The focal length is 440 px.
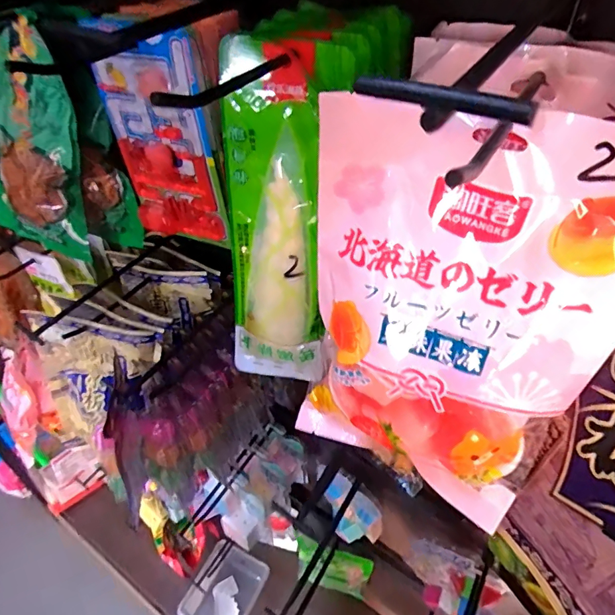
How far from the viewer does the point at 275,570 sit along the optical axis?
1.06 m

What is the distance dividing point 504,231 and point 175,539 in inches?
41.72

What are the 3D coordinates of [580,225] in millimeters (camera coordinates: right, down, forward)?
(121, -36, 193)

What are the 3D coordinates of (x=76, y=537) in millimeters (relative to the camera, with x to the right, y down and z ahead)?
(-685, 683, 1300)

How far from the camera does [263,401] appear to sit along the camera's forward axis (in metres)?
0.58

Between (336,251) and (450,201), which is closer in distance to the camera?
(450,201)

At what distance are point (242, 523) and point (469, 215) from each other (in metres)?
0.68

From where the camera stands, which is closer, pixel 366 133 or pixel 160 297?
pixel 366 133

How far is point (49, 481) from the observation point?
3.991 ft

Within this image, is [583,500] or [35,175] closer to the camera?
[583,500]

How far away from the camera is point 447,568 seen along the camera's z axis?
612mm

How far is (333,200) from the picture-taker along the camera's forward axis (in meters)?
0.24

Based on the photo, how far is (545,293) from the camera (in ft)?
0.67

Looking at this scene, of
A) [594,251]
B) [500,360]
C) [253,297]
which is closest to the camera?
[594,251]

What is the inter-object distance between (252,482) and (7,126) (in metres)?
0.62

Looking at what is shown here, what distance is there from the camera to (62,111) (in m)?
0.40

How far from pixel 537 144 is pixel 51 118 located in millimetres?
416

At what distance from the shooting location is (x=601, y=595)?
0.23 m

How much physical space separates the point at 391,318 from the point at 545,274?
7.6 centimetres

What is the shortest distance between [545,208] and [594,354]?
7.9 cm

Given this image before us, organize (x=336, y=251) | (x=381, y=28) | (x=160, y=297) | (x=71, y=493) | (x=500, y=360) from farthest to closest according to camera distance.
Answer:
(x=71, y=493) → (x=160, y=297) → (x=381, y=28) → (x=336, y=251) → (x=500, y=360)

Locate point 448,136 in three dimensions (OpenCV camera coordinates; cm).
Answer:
(6.3, -7.7, 19.6)

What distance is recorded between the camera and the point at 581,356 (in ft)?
0.71
